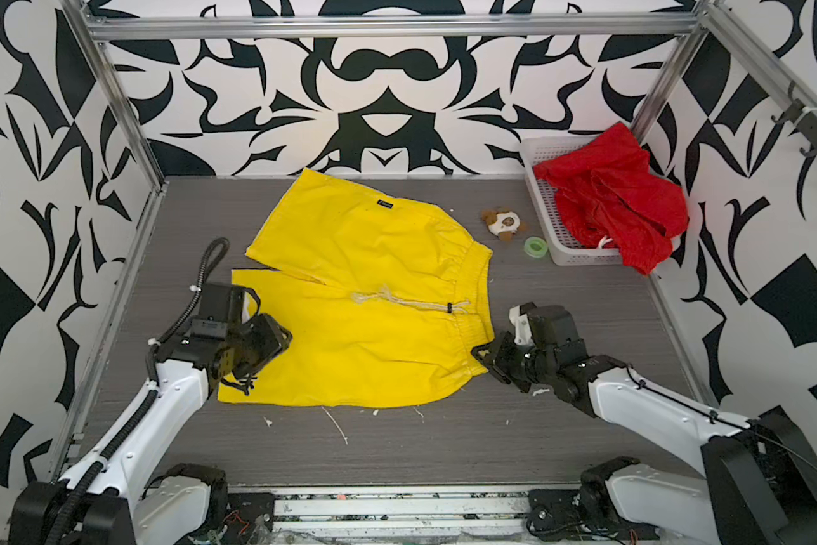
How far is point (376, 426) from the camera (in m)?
0.858
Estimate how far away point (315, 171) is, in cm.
125.6
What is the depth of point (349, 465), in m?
0.813
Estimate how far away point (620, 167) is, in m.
1.135
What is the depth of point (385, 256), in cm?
107.6
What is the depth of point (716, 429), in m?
0.476
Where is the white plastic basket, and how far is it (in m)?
(539, 150), 1.199 m
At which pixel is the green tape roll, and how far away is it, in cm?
(536, 247), 109.8 cm
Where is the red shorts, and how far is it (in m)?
(607, 188), 1.068 m
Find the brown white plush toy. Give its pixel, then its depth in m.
(503, 224), 1.109 m
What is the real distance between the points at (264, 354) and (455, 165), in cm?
74.3
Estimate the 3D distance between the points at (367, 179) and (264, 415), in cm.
65.3
